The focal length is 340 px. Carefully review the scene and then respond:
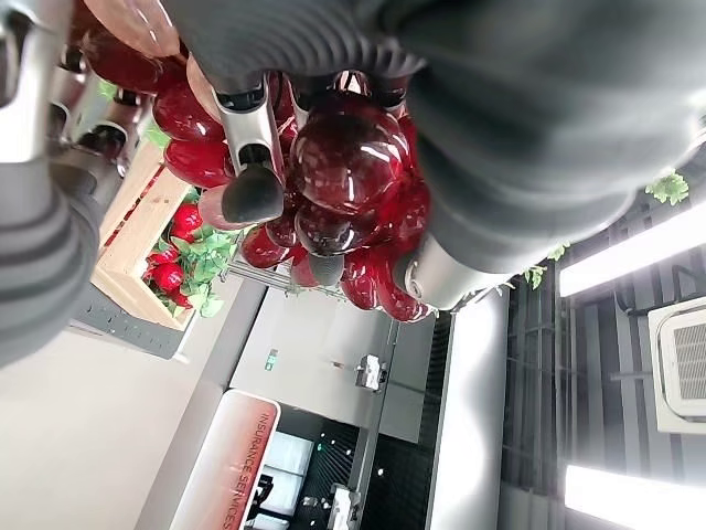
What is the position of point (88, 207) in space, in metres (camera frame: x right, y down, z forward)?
(-0.108, -0.030, 0.137)

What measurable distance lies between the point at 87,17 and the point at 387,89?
0.444 feet

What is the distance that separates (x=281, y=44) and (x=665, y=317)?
2.287 m

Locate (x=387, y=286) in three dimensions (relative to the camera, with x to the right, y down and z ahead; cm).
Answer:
(1.1, 0.1, 13.6)

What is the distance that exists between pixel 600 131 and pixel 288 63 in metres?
0.061

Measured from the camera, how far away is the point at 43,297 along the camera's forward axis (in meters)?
0.102

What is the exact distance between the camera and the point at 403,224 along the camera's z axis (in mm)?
119

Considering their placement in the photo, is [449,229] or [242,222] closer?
[449,229]

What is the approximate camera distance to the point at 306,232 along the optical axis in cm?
11.8

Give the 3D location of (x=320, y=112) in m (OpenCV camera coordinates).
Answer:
(-0.012, -0.051, 0.104)

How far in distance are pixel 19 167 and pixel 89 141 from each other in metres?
0.079

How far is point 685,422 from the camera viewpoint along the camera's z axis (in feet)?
5.019

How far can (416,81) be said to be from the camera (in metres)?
0.064

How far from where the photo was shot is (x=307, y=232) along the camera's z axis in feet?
0.386

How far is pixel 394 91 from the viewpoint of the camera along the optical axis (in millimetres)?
110

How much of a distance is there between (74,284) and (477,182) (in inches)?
4.95

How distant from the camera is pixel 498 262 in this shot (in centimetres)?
7.9

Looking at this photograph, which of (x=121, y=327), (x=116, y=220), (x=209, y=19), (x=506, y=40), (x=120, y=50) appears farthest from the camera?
(x=121, y=327)

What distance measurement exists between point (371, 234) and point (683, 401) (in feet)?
7.055

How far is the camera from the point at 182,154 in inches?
6.17

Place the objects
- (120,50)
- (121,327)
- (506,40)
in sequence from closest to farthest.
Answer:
(506,40), (120,50), (121,327)

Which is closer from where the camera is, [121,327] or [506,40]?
[506,40]

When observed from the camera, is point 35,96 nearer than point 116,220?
Yes
